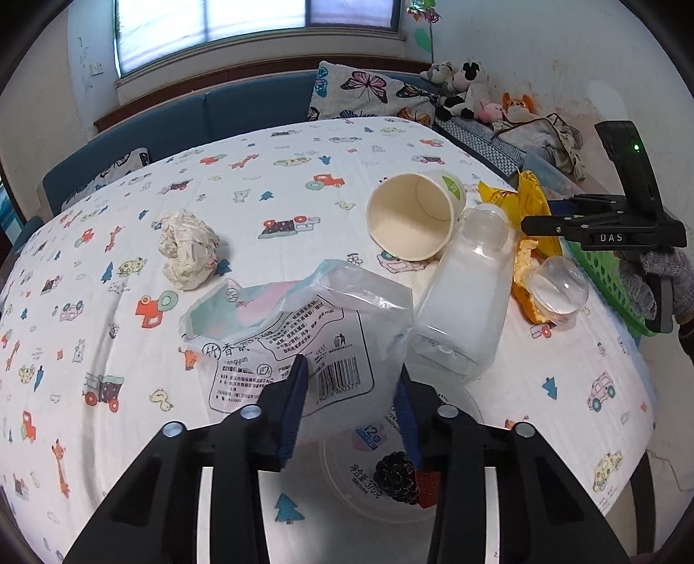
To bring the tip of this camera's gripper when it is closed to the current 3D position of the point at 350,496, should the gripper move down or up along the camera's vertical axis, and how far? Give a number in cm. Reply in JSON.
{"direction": "down", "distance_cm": 6.0}

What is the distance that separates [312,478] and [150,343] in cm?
15.1

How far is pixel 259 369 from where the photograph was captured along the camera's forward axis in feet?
0.41

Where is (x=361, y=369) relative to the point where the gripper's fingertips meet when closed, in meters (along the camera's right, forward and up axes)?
(0.006, -0.025, 0.005)

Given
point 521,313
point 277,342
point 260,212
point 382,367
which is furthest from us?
point 260,212

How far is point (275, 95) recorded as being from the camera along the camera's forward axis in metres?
0.88

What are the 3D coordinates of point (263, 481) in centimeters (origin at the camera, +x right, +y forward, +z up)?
(-4.5, 11.6, -10.2)

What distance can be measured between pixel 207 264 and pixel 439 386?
0.18 metres

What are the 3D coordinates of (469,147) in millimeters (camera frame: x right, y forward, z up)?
(549, 963, 655)

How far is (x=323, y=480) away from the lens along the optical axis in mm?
118

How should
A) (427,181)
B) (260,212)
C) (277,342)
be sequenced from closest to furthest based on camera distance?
(277,342)
(427,181)
(260,212)

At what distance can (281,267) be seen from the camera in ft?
0.68

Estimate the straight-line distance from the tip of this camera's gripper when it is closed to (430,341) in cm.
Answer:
4.5

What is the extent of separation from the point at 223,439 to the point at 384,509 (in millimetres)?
87

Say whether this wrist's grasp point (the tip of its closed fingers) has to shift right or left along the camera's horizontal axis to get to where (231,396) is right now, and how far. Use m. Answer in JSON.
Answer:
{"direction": "left", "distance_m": 0.061}

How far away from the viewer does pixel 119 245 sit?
0.23 metres

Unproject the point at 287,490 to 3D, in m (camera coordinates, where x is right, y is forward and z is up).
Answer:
(-0.032, 0.113, -0.105)

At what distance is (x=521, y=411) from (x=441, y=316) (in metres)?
0.09

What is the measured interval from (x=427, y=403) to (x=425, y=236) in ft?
0.55

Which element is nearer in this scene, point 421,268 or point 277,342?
point 277,342

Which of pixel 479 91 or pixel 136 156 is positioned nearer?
pixel 136 156

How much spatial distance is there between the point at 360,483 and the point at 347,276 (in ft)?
0.33

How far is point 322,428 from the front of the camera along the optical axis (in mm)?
106

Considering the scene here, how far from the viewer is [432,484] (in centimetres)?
10.3

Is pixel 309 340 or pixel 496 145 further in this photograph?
pixel 496 145

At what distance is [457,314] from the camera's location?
0.14 m

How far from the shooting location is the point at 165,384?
0.14 meters
